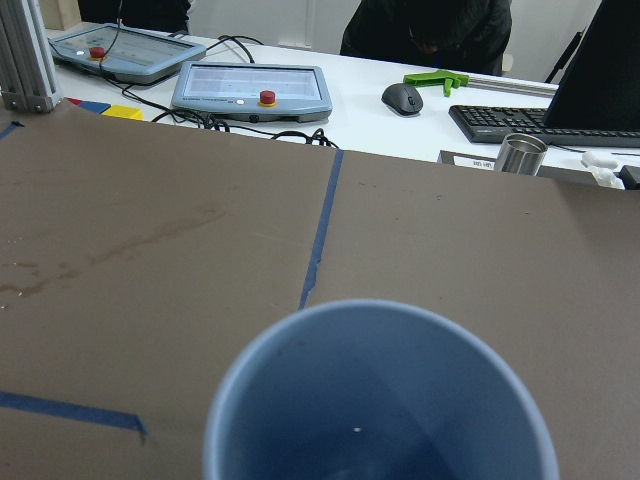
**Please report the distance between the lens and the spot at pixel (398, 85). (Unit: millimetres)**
974 millimeters

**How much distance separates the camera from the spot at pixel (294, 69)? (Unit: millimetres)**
1003 millimeters

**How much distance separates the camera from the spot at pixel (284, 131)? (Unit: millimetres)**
834 millimeters

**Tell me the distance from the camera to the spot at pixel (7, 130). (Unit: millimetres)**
558 millimeters

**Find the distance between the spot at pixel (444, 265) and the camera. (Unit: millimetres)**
443 millimeters

